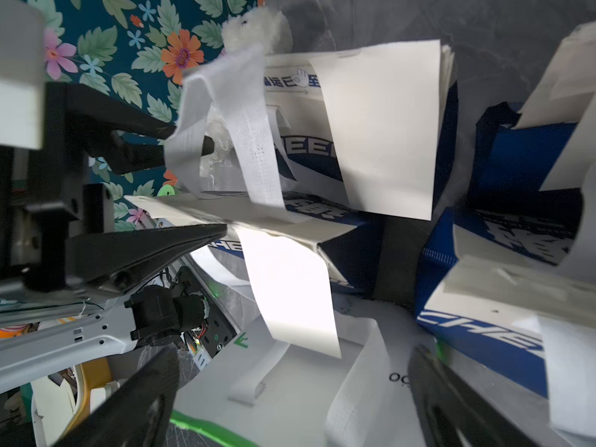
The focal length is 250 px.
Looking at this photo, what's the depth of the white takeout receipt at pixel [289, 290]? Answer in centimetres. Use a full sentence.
Looking through the camera, the white takeout receipt at pixel [289, 290] is about 18.9 centimetres away.
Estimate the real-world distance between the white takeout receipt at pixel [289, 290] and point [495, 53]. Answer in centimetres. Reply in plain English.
Straight-line distance, the white takeout receipt at pixel [289, 290] to point [495, 53]: 40.2 centimetres.
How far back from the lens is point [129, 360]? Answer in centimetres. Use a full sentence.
The distance from the camera to point [129, 360] is 60.6 centimetres.
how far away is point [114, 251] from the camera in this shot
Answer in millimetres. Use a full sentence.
Looking through the camera, point [114, 251] is about 125 millimetres away.
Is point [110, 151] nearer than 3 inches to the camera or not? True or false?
false
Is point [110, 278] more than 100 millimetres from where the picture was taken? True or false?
true
